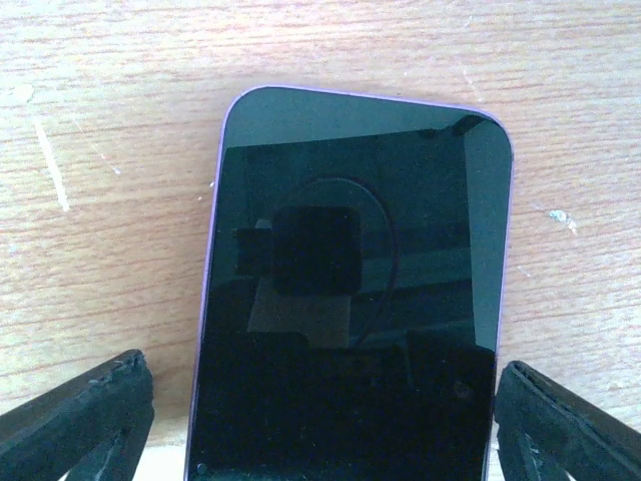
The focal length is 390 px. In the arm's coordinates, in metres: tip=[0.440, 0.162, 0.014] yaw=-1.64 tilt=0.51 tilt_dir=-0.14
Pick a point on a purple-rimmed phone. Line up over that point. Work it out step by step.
Purple-rimmed phone: at (351, 282)
Spot straight below the gripper: (326, 372)
Error right in the picture ≈ 0.007 m
Error up in the picture ≈ 0.022 m
Picture right, in the arm's axes = (cos(yaw), sin(yaw)) = (cos(-1.64), sin(-1.64)) = (-0.069, -0.998)
Picture up, in the arm's axes = (-sin(yaw), cos(yaw)) = (0.998, -0.069)
Move = error right · picture right + error up · picture up = 0.007 · (-0.069, -0.998) + 0.022 · (0.998, -0.069) = (0.021, -0.009) m
New position = tip + move = (0.440, 0.162) + (0.021, -0.009) = (0.461, 0.153) m
Length of the move = √(0.021² + (-0.009)²) = 0.023 m
Already lined up (within 0.02 m)? 0.023 ≥ 0.02, so no
